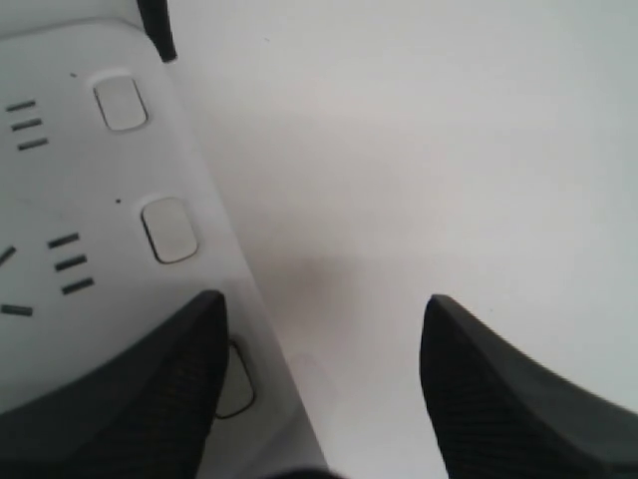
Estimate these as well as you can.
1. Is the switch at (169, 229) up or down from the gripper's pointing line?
Up.
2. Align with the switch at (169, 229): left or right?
Left.
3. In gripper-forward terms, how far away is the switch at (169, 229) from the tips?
14 mm.
